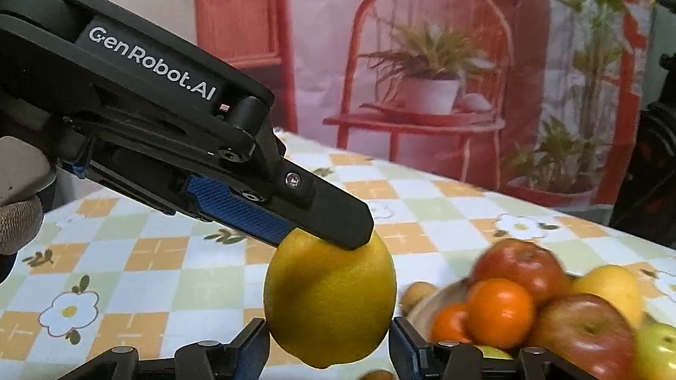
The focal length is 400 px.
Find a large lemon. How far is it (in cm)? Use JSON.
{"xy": [331, 298], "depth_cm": 12.5}
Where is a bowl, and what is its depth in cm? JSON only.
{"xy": [448, 296], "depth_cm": 24.1}
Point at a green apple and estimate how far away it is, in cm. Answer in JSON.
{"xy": [659, 343], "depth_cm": 15.8}
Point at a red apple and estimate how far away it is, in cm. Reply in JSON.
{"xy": [577, 326], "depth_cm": 15.6}
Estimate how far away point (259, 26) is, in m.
0.75
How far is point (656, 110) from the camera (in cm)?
86.9
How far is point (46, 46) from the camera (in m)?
0.06
